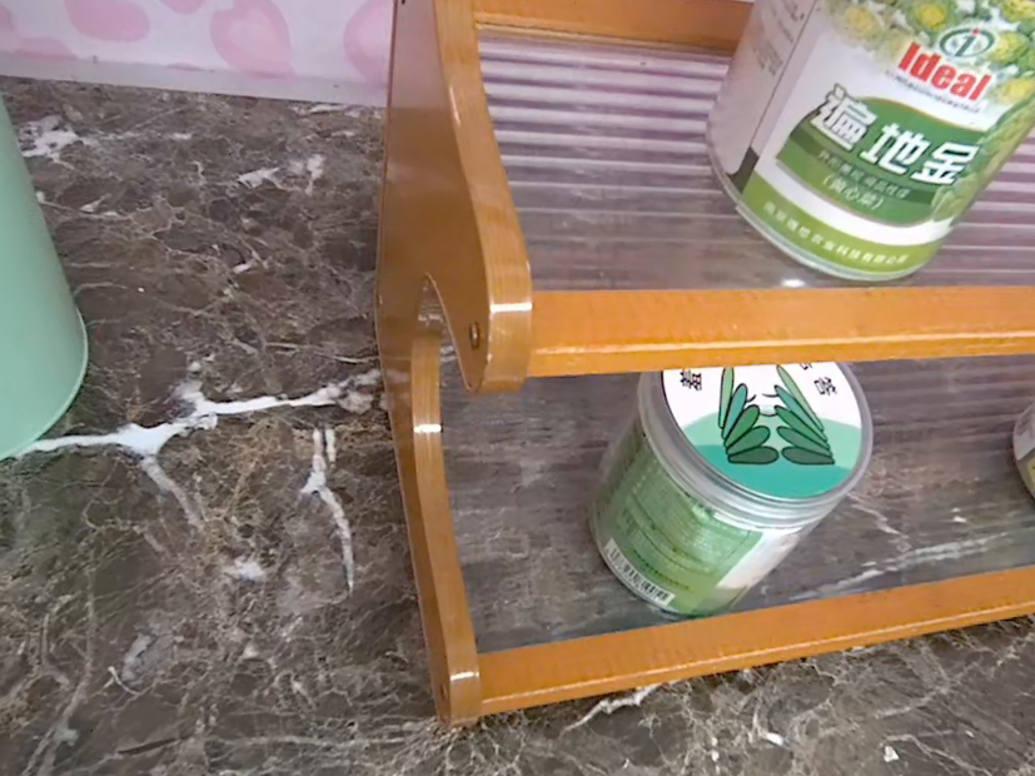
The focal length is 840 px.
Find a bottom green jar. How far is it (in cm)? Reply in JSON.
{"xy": [742, 452], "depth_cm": 27.7}
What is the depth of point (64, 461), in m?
0.321
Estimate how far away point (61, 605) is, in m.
0.297
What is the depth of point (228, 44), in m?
0.451
